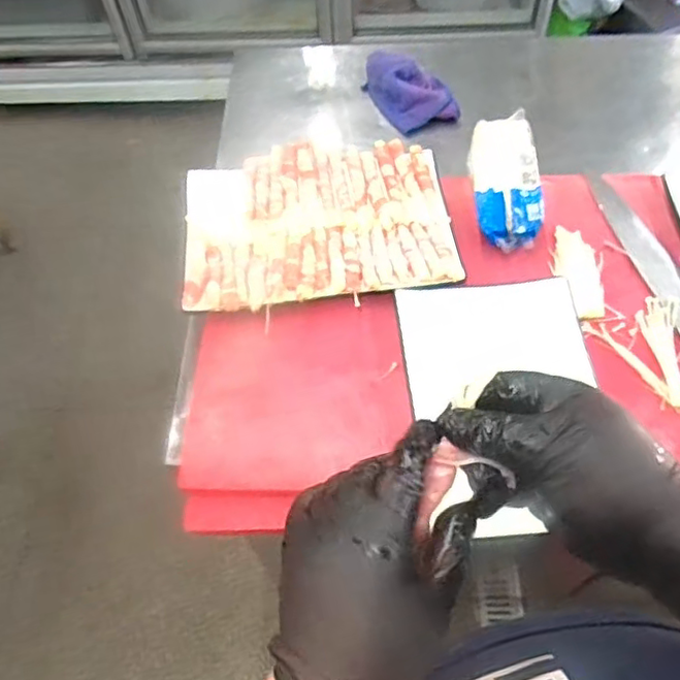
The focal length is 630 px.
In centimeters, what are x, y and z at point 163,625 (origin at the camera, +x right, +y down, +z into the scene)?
(-35.4, 57.4, 126.1)

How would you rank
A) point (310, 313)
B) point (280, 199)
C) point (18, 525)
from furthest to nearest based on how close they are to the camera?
point (18, 525) > point (280, 199) > point (310, 313)

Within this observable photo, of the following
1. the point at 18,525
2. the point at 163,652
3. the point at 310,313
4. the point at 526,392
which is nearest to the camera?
the point at 526,392

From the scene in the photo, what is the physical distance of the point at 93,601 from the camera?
51.08 inches

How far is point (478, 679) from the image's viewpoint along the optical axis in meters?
0.325

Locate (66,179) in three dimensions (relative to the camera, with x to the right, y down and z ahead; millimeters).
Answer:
(-830, -489, 1906)

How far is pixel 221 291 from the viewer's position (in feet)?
2.111

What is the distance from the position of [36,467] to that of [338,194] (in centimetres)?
110.8

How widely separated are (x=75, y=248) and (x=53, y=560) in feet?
2.989

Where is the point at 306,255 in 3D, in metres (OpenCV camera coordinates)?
(-0.035, -0.091, 0.672)

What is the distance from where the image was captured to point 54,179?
191.4cm

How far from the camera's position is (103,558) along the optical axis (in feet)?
4.394

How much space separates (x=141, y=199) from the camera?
6.013 feet

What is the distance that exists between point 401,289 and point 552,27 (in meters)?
1.646

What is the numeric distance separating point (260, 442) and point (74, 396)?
112.5 centimetres

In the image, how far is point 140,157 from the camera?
1873mm

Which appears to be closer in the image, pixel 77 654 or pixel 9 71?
pixel 77 654

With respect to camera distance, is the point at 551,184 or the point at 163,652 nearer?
the point at 551,184

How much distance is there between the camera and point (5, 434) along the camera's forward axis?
4.870ft

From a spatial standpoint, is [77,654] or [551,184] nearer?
[551,184]

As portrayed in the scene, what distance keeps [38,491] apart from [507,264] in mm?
1213

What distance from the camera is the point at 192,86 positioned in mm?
2103

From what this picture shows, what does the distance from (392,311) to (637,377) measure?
24.4 cm
